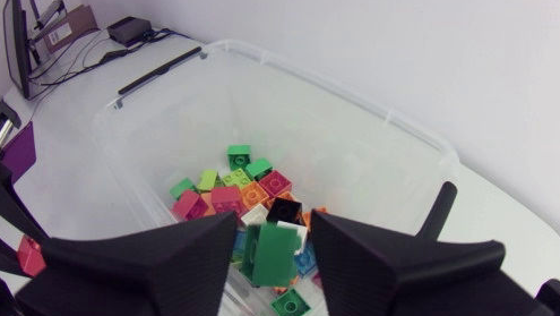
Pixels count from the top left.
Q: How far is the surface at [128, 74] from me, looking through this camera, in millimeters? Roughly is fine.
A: That's 597 mm.
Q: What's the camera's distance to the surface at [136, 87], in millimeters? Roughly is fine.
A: Approximately 224 mm.
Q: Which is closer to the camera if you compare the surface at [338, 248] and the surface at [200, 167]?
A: the surface at [338, 248]
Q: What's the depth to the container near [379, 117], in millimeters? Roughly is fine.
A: The camera is 196 mm from the container near [379, 117].
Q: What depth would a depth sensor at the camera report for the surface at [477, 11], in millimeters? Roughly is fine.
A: 225 mm.
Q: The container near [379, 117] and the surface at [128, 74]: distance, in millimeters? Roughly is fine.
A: approx 671 mm
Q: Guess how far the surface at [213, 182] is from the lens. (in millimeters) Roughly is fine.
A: Approximately 323 mm.
